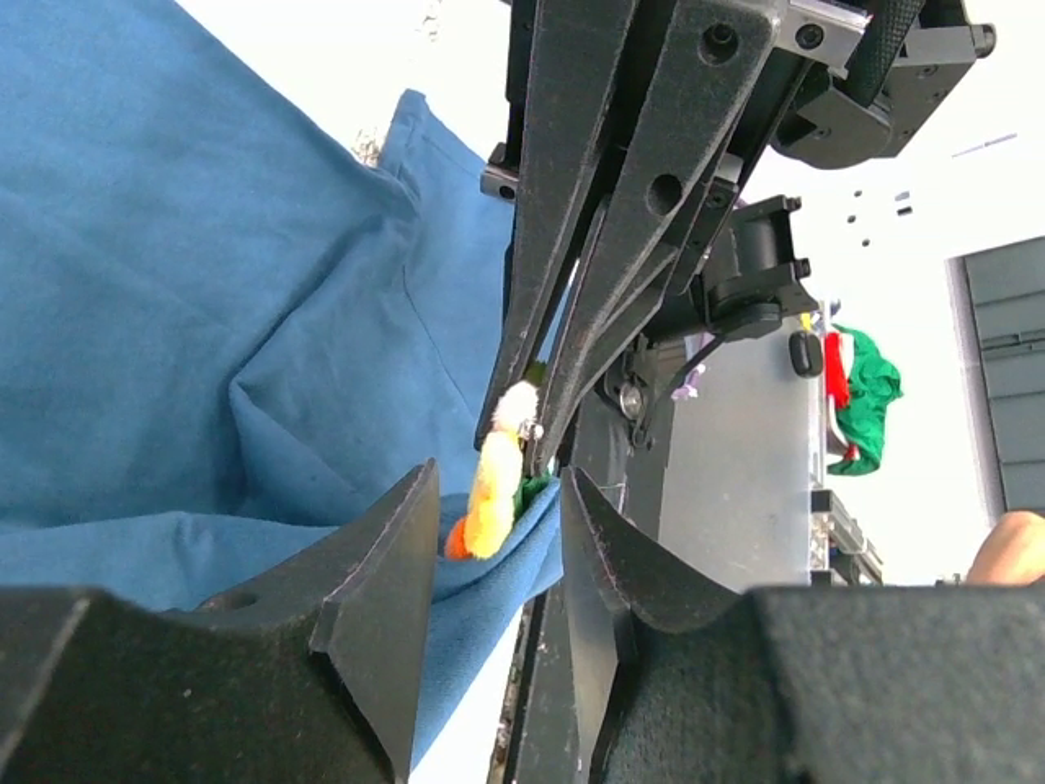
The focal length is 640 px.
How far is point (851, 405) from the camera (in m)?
1.095
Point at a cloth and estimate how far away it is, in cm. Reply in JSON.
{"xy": [876, 376], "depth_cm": 112.4}
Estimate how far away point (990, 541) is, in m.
0.974
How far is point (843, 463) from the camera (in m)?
1.171
